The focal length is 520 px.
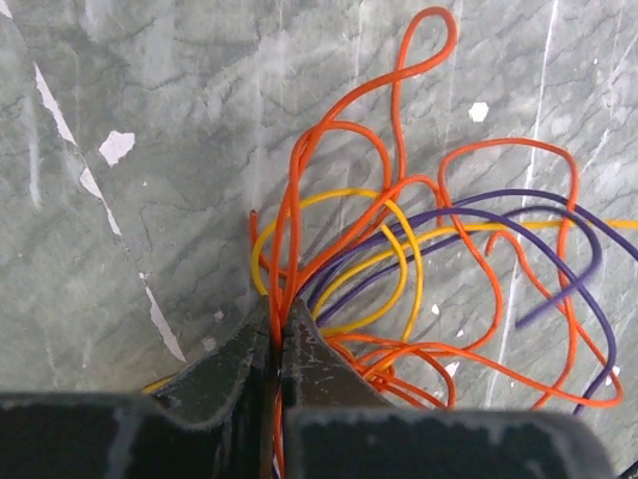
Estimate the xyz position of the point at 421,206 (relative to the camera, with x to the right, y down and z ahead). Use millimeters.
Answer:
(33, -11, 169)

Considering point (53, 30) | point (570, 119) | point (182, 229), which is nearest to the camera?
point (53, 30)

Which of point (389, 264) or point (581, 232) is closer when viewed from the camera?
point (389, 264)

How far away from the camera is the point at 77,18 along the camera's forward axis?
0.112m

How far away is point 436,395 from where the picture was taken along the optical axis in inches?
7.74

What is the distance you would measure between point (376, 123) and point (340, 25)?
0.096 ft

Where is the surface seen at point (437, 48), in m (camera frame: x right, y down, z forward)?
(0.035, -0.057, 0.156)

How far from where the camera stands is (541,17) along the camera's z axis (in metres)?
0.171

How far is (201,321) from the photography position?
144mm

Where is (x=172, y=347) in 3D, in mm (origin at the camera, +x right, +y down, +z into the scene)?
(-41, 30, 142)

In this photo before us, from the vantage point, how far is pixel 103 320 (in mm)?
131

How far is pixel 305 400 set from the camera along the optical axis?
0.255 feet

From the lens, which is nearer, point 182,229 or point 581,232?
point 182,229

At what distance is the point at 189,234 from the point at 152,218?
0.42 inches

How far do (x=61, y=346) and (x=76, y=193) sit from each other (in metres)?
0.040

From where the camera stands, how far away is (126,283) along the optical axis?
0.432 feet

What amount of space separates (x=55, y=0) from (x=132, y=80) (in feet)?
0.072

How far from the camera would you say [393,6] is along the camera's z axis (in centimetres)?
14.6

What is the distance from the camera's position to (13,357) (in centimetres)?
12.3

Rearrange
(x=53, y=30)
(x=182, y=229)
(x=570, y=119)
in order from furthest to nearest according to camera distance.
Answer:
(x=570, y=119) > (x=182, y=229) > (x=53, y=30)

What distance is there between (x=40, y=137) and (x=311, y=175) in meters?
0.070

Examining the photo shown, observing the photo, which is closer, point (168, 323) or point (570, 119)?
point (168, 323)
